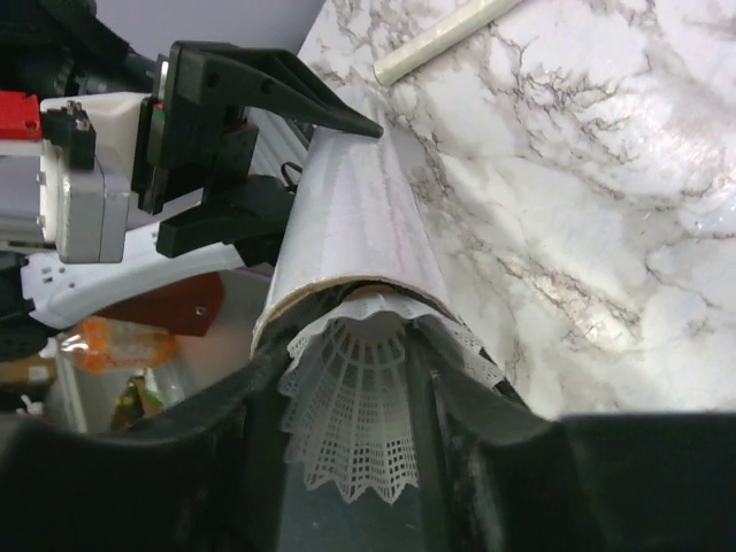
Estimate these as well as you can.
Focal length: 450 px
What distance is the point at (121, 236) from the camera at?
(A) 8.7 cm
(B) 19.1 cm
B
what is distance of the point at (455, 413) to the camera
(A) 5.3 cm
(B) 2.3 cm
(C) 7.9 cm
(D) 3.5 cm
C
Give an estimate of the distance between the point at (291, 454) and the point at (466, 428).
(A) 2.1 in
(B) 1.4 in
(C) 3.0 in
C
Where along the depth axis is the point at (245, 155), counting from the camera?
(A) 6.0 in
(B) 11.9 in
B
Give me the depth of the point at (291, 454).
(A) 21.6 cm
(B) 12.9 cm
B
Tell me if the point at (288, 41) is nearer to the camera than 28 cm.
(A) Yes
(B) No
B
